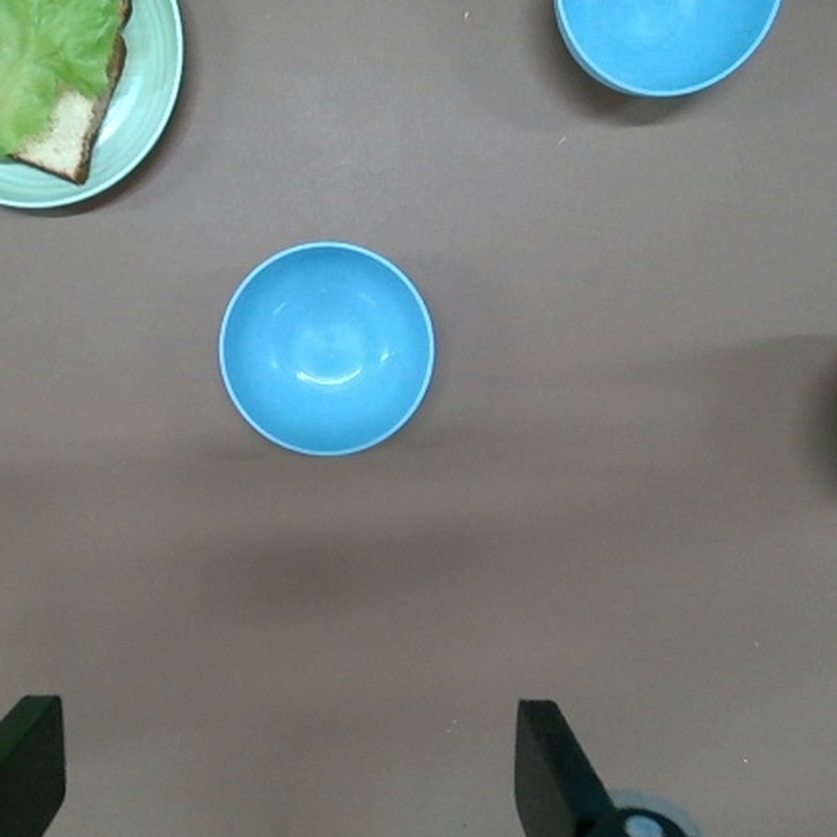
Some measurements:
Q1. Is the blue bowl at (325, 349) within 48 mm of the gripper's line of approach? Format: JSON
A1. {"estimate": false}

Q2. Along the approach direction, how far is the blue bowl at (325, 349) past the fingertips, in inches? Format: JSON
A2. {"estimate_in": 14}

